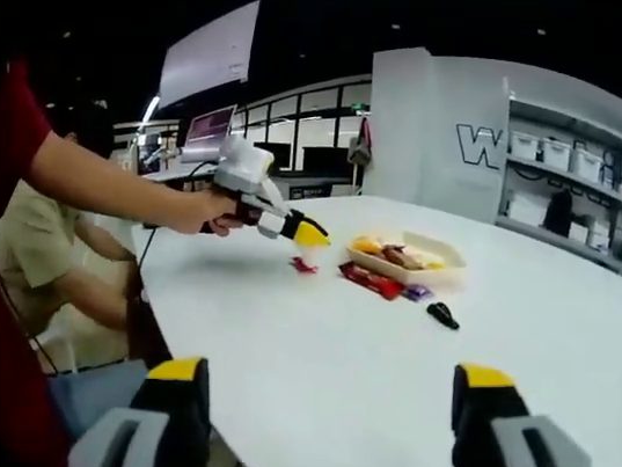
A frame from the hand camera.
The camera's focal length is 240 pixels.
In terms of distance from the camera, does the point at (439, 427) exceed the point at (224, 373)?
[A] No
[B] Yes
A
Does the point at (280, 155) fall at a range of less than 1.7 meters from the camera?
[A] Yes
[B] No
B
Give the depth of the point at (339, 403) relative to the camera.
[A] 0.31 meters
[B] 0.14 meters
B
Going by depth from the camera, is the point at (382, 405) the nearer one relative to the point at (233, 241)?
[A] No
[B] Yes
B
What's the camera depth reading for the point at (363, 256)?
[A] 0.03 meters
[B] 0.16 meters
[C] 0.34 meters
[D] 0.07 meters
C
